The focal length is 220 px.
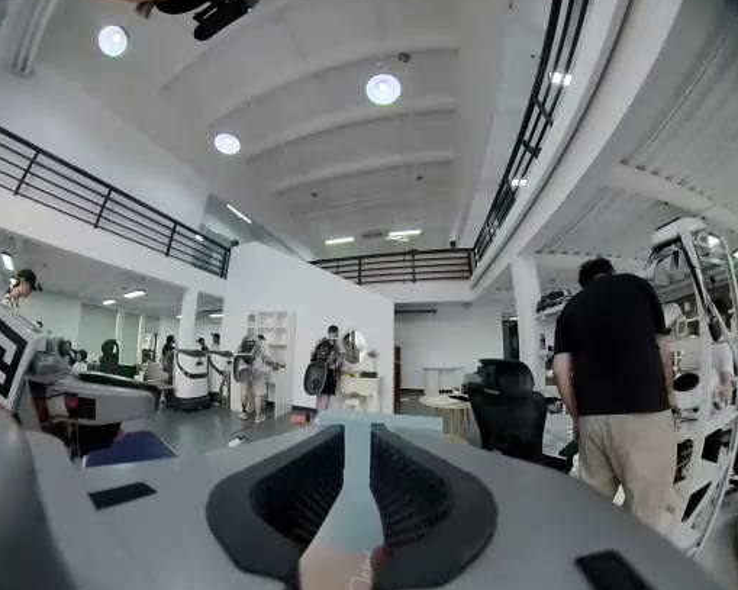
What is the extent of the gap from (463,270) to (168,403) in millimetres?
6739

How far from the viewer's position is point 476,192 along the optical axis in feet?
16.171

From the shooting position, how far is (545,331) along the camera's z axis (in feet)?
7.473

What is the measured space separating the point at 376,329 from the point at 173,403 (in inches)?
147.70

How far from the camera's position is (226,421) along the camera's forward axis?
8.572 feet

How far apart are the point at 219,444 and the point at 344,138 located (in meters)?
6.548

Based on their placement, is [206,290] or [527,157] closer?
[527,157]

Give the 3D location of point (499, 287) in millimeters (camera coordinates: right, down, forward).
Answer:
(2788, -198, 4362)

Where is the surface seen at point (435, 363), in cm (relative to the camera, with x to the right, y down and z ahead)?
(178.4, 178.2, 552.4)

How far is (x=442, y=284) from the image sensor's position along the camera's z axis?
512.6cm

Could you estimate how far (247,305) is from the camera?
4.272 meters

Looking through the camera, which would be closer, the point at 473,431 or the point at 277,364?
the point at 473,431

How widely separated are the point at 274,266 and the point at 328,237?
4980 mm

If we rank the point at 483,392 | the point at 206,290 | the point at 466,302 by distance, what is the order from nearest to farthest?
the point at 483,392, the point at 206,290, the point at 466,302

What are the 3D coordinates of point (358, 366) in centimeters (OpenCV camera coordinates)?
(-16.4, 117.8, 351.0)

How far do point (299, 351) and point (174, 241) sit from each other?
11.665 ft

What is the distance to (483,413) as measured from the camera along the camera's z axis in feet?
3.447

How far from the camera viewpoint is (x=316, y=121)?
444.4cm

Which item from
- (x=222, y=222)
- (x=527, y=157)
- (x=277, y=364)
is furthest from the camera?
(x=222, y=222)

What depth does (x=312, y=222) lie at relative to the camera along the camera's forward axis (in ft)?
26.457

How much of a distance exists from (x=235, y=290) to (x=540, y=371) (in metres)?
5.602

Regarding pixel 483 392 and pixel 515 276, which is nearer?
pixel 483 392

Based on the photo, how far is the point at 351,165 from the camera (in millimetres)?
5773
